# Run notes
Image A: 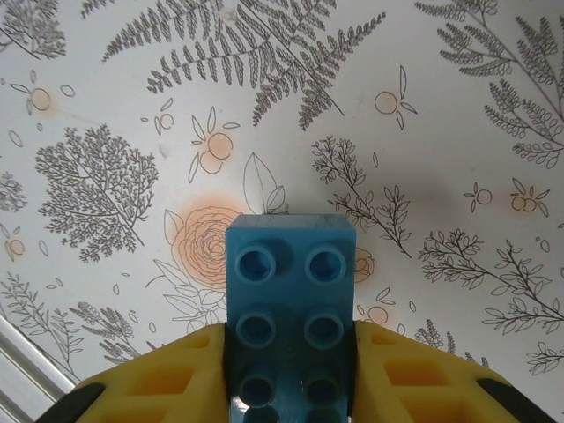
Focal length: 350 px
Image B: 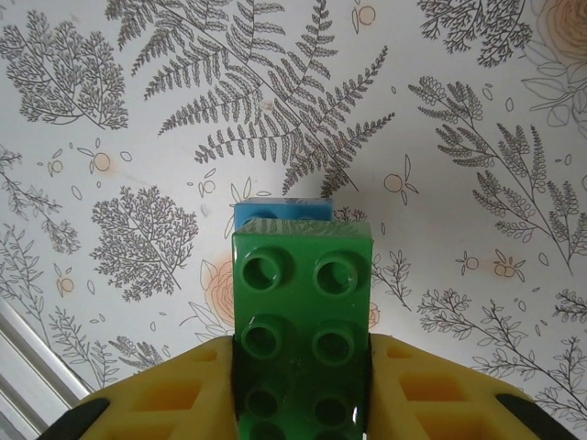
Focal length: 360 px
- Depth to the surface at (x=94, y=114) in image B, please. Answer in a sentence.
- The depth is 17.7 centimetres.
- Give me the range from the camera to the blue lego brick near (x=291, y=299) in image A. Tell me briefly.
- Maybe 8.6 centimetres.
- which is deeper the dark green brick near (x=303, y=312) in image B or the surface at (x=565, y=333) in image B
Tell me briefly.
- The surface at (x=565, y=333) in image B, I'd say.
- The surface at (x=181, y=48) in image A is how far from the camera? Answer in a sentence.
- The surface at (x=181, y=48) in image A sits about 13.4 centimetres away.
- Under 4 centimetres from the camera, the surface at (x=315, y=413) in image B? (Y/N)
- N
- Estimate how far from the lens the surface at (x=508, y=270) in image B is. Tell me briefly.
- Somewhere near 16.3 centimetres.
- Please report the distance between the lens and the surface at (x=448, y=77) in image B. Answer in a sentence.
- It's about 15.3 centimetres away.
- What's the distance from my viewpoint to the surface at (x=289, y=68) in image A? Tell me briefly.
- Roughly 13.0 centimetres from the viewpoint.
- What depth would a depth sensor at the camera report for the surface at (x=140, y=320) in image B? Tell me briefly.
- Roughly 19.3 centimetres.
